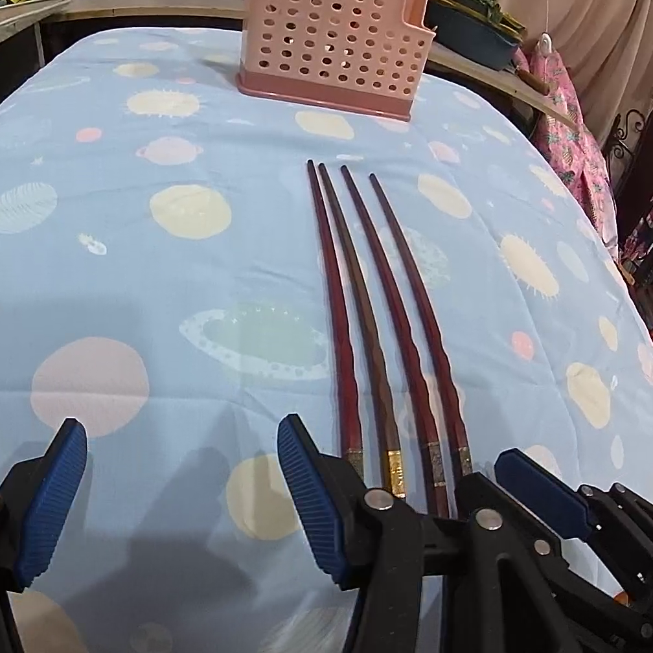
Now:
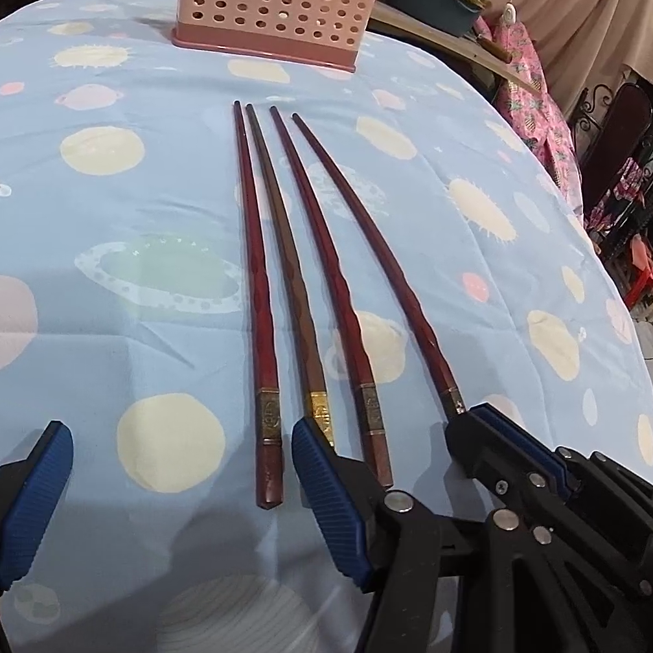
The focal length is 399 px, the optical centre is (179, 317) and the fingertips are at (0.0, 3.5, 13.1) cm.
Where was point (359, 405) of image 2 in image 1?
[425, 462]
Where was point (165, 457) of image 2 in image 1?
[266, 509]
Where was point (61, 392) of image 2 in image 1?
[174, 453]
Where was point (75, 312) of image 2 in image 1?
[183, 378]
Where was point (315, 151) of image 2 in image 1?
[384, 214]
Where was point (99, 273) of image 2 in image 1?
[203, 340]
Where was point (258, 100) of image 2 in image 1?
[329, 158]
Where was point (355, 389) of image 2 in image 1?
[423, 447]
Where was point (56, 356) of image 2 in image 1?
[167, 419]
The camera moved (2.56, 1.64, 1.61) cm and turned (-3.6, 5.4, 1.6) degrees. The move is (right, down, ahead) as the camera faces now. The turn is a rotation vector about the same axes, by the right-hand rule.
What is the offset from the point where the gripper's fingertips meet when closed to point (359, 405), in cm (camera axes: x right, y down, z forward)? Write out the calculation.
Same point in image 1: (425, 462)
Lens distortion: too large to triangulate
Depth by eye: about 13.3 cm
Right of the camera: about 6.6 cm
Down from the camera: about 3.2 cm
From the fingertips = (right, down, depth) - fingertips = (6.6, 3.2, 13.3) - (0.0, 3.5, 13.1) = (6.6, -0.3, 0.2) cm
If I closed now, would that point be between the fingertips? no
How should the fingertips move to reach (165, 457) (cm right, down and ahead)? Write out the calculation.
Same point in image 1: (266, 509)
Lens distortion: too large to triangulate
Depth by eye: about 12.0 cm
Right of the camera: about -0.5 cm
Down from the camera: about 4.4 cm
From the fingertips = (right, down, depth) - fingertips = (-0.5, 4.4, 12.0) - (0.0, 3.5, 13.1) = (-0.5, 0.9, -1.1) cm
If I closed now, would that point be between the fingertips? yes
